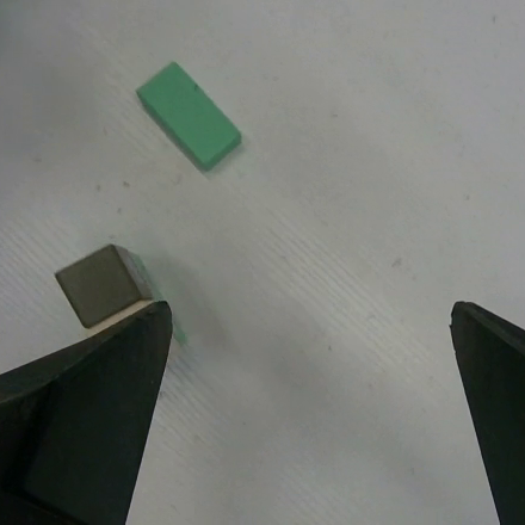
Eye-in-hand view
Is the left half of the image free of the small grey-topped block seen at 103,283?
No.
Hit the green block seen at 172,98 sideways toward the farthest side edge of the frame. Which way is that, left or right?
Right.
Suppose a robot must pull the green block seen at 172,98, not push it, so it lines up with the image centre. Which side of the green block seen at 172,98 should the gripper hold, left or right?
Right.
